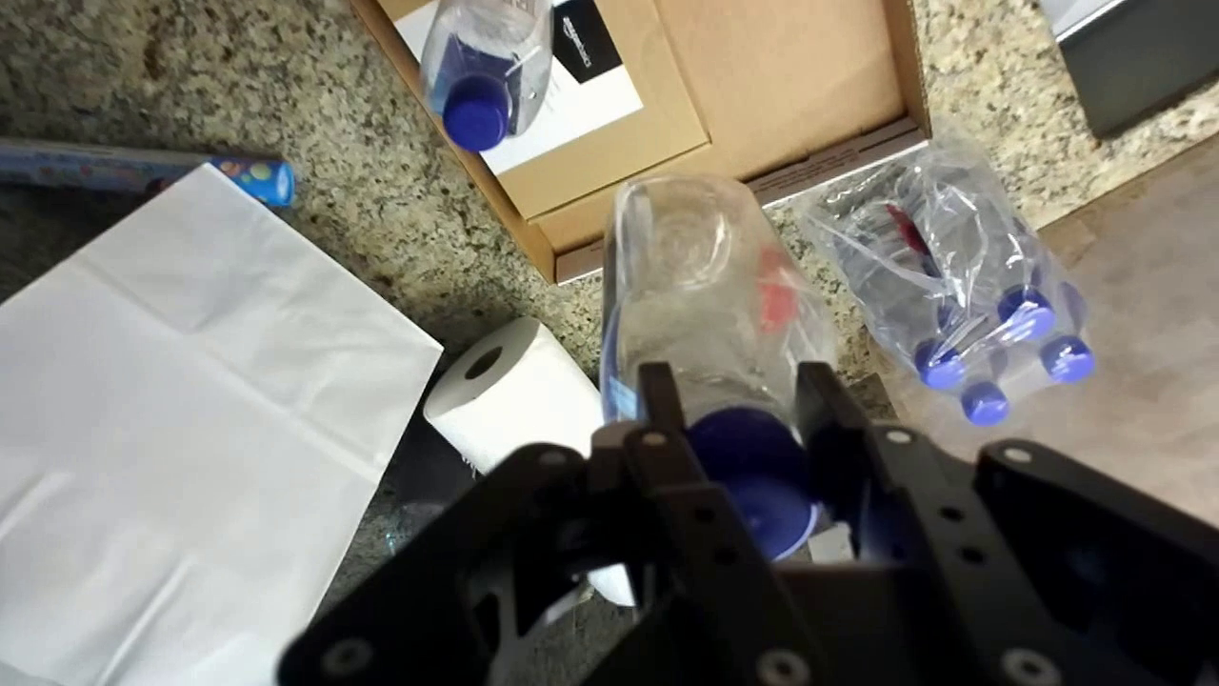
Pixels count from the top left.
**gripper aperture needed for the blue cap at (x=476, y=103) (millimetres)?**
29 millimetres.

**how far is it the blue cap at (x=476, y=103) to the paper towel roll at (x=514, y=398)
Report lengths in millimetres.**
323 millimetres.

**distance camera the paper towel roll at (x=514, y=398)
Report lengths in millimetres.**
599 millimetres.

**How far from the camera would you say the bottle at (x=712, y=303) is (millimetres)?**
189 millimetres.

